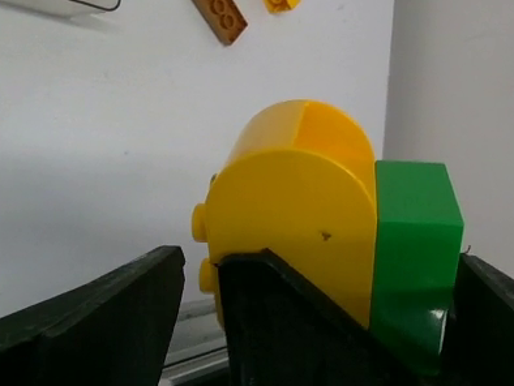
Query: Which direction, right or left, would a camera pan that heads away from the green lego located at <418, 232>?
Result: Left.
Query: A vertical partition drawn in the image halfway between the green lego located at <418, 232> and the rounded yellow lego located at <290, 194> splits the picture in two. Which part holds the green lego located at <418, 232>: left or right?
Result: Right.
